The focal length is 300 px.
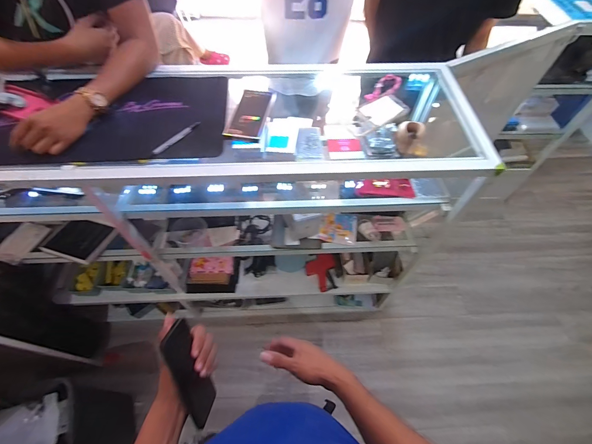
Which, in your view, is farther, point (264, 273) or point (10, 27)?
point (264, 273)

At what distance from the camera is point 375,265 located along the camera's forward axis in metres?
1.256

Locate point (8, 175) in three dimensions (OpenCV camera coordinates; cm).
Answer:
(-57.4, -9.4, 60.2)

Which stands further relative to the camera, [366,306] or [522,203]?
[522,203]

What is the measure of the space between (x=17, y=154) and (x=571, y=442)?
6.848 ft

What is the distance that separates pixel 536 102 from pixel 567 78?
143mm

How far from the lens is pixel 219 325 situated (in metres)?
1.534

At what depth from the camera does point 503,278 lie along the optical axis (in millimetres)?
1847

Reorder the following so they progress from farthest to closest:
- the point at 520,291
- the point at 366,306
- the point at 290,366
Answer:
the point at 520,291
the point at 366,306
the point at 290,366

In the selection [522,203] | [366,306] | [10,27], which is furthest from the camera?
[522,203]

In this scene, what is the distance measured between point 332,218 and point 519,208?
1.580 metres

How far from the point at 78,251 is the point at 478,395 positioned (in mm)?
1772

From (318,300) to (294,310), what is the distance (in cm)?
13.0

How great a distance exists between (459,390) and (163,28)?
8.657 ft

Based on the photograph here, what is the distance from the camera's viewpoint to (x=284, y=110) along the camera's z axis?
141.2 cm

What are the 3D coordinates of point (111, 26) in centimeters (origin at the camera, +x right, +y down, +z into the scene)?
(-47.7, -50.6, 76.6)

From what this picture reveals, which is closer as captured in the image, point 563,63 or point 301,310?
point 301,310

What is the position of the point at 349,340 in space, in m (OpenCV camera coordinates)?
(0.267, 0.591, 1.503)

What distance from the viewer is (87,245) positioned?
3.379 ft

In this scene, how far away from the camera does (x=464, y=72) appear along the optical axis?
2.965 ft

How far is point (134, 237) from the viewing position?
0.869 m

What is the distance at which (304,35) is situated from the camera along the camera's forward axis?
121.4cm

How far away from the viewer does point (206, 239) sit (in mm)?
1046
